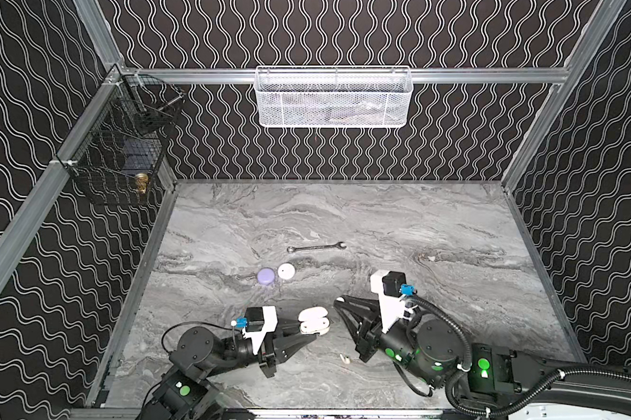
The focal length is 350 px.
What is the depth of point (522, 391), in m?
0.479
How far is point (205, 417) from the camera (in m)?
0.655
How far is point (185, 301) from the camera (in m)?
0.956
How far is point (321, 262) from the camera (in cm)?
102.8
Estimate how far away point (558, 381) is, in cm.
47.2
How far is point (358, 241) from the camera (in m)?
1.077
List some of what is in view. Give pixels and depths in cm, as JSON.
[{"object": "silver combination wrench", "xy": [340, 245], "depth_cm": 106.2}, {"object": "black wire basket", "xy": [118, 158], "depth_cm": 94.9}]
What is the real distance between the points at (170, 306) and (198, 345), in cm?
44.7
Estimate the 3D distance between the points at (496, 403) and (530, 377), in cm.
5.9
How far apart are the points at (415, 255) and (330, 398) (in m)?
0.462
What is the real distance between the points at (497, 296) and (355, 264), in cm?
39.3
